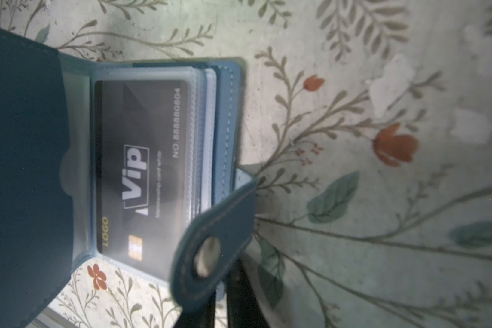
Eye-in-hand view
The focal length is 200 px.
Input: which way should the card holder at (21, 231) move sideways to be horizontally centered in the image? one word please.
Output: right
Input: To get to the card holder at (21, 231), must the dark credit card move right or left in the picture?
Output: left
Input: If someone slid the card holder at (21, 231) over to the dark credit card, would it travel up or down in the frame?
Output: up
